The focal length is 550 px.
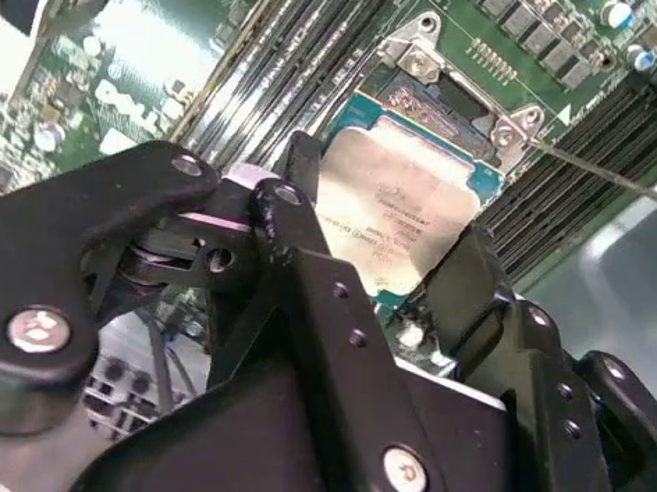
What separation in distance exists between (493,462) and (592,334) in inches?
6.34

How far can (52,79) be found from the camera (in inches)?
8.51

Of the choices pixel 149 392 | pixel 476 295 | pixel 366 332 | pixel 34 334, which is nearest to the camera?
pixel 34 334

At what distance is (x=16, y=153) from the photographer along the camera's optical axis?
0.235 m

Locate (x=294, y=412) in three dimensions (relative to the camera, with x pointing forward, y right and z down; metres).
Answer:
(0.071, -0.004, 0.021)

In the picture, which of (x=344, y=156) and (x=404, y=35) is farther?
(x=404, y=35)

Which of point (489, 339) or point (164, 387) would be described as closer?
point (489, 339)

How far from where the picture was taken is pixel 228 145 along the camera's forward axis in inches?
8.91

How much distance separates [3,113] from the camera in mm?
225

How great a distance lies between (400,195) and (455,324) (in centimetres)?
3.5

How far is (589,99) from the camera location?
0.211m

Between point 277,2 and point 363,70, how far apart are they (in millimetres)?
40

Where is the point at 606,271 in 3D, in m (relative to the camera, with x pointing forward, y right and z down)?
(0.232, 0.120, 0.011)

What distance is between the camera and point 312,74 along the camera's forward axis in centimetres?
21.0

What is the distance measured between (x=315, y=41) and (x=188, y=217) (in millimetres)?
126

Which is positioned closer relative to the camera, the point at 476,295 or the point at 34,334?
the point at 34,334

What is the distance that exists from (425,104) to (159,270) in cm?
14.2

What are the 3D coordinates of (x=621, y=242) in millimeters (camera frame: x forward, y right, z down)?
(236, 129, -2)

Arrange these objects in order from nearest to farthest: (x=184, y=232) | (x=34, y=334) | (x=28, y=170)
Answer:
(x=34, y=334)
(x=184, y=232)
(x=28, y=170)

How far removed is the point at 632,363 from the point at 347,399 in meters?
0.171

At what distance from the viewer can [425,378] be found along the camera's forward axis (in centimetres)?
8.9

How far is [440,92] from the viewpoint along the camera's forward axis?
0.689ft

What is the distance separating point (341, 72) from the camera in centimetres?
20.9
